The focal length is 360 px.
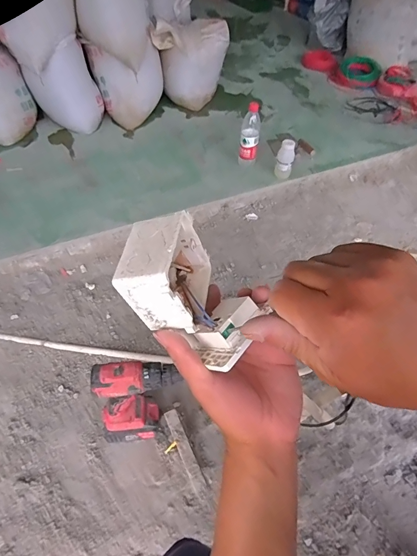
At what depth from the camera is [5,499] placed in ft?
2.23

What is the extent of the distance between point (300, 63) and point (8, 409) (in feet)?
7.41

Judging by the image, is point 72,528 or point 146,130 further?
point 146,130

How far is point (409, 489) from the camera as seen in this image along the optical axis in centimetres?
73.1

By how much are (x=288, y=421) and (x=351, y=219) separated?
1.12 meters

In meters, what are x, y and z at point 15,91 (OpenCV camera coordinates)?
(-0.700, -0.678, 1.295)

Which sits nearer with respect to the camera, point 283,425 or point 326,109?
point 283,425

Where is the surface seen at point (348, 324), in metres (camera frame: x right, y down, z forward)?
(0.072, 0.024, 0.184)

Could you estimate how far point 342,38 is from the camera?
220.6 cm

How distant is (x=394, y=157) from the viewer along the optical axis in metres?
1.47

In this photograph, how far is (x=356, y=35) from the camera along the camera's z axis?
2.02m

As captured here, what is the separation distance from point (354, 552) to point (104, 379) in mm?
562

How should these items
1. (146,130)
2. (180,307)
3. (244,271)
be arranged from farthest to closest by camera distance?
(146,130) → (244,271) → (180,307)

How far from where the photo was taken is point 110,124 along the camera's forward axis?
59.08 inches

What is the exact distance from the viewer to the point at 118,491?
2.301 ft

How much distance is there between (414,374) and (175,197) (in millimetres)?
1153

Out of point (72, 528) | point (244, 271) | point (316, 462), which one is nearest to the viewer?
point (72, 528)

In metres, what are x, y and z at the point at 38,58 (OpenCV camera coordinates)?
(-0.577, -0.747, 1.216)

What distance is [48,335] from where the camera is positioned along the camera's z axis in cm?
90.1

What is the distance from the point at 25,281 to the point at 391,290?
102.4cm

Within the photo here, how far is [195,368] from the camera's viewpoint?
0.977ft

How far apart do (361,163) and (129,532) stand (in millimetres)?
1394

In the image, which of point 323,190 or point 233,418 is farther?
point 323,190
